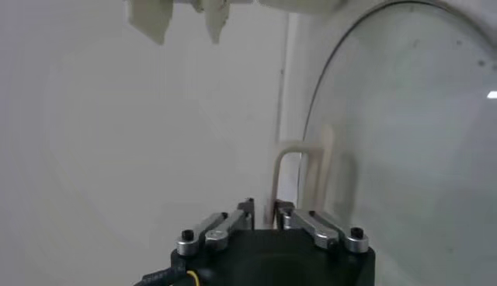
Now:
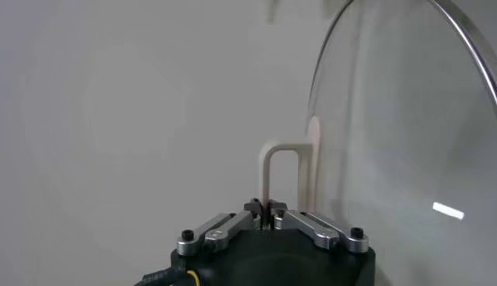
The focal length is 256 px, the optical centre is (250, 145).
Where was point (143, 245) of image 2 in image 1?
[76, 255]
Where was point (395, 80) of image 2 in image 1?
[303, 98]
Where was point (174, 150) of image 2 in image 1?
[108, 157]
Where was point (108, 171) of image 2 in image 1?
[37, 178]
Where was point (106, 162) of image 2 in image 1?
[35, 168]
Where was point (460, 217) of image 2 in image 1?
hidden
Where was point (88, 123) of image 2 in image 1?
[15, 128]
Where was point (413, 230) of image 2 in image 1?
hidden
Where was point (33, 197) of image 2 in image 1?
out of view
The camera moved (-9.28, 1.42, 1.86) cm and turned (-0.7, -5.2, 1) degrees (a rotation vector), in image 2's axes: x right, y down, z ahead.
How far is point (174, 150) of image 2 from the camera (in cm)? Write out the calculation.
Match in image 1: (108, 157)
Lens distortion: small
Without the rotation = (108, 157) rotated by (0.7, 5.2, -1) degrees = (137, 156)
Parallax in x = 137 - 174 = -37 px
Pixels from centre = 137 - 250 = -113 px
Depth = (focal length · move right - pixels from centre · move ahead) / parallax = (256 · (-9.28) - (-113) · 1.86) / (-37) = (-2375.68 - (-210.18)) / (-37) = -2165.5 / (-37) = 58.5 cm
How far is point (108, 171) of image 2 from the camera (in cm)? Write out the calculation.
Match in image 1: (37, 178)
Lens distortion: small
Without the rotation = (37, 178) rotated by (0.7, 5.2, -1) degrees = (74, 176)
Parallax in x = 74 - 108 = -34 px
Pixels from centre = 74 - 250 = -176 px
Depth = (focal length · move right - pixels from centre · move ahead) / parallax = (256 · (-9.28) - (-176) · 1.86) / (-34) = (-2375.68 - (-327.36)) / (-34) = -2048.32 / (-34) = 60.2 cm
